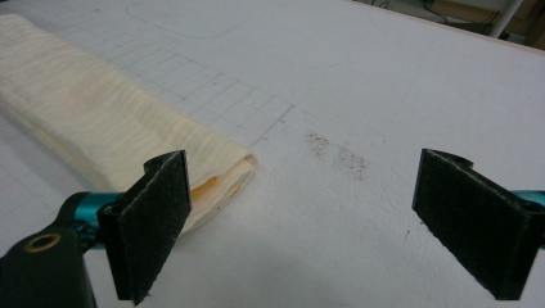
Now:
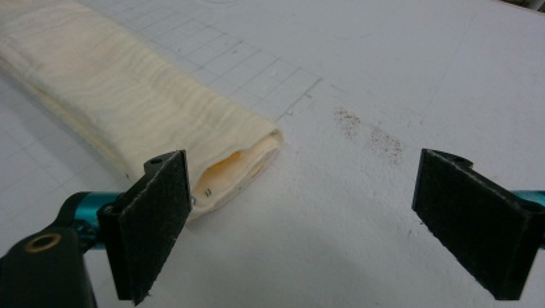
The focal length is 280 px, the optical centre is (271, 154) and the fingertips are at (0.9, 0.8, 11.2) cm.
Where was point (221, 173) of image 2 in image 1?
[199, 197]
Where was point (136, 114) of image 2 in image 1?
[125, 147]
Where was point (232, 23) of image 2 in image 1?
[212, 57]
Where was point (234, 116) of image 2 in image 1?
[211, 145]
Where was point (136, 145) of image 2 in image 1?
[125, 176]
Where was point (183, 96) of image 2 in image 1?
[165, 129]
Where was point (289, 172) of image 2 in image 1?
[264, 191]
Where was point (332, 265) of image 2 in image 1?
[302, 273]
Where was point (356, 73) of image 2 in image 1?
[325, 99]
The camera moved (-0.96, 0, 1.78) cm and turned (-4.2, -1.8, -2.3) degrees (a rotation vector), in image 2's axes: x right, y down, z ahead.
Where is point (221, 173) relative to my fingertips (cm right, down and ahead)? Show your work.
Match in image 1: (199, 197)
Lens distortion: small
Without the rotation = (199, 197) rotated by (4.2, 1.8, 2.3) degrees = (208, 173)
Shift in x = 208 - 221 = -13 px
Pixels from centre = 208 - 271 = -63 px
Depth = (focal length · move right - pixels from centre · move ahead) / shift = (280 · (-0.96) - (-63) · 1.78) / (-13) = (-268.8 - (-112.14)) / (-13) = -156.66 / (-13) = 12.1 cm
Right of the camera = (x - centre x) · depth / focal length = (221 - 271) · 12.1 / 280 = -2.2 cm
Down from the camera = (y - centre y) · depth / focal length = (173 - 154) · 12.1 / 280 = 0.8 cm
From the fingertips = (right, down, depth) - fingertips = (-2.2, 0.8, 12.1) - (0.9, 0.8, 11.2) = (-3.1, 0.0, 0.9) cm
Between the fingers? maybe
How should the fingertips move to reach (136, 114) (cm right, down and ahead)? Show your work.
Match in image 1: (125, 147)
Lens distortion: small
Without the rotation = (125, 147) rotated by (4.2, 1.8, 2.3) degrees = (136, 121)
Shift in y = 121 - 114 = 7 px, too small to triangulate
Estimated depth ≈ 15.6 cm
Right of the camera = (x - centre x) · depth / focal length = (136 - 271) · 15.6 / 280 = -7.5 cm
Down from the camera = (y - centre y) · depth / focal length = (114 - 154) · 15.6 / 280 = -2.2 cm
From the fingertips = (right, down, depth) - fingertips = (-7.5, -2.2, 15.6) - (0.9, 0.8, 11.2) = (-8.4, -3.0, 4.4) cm
Between the fingers? no
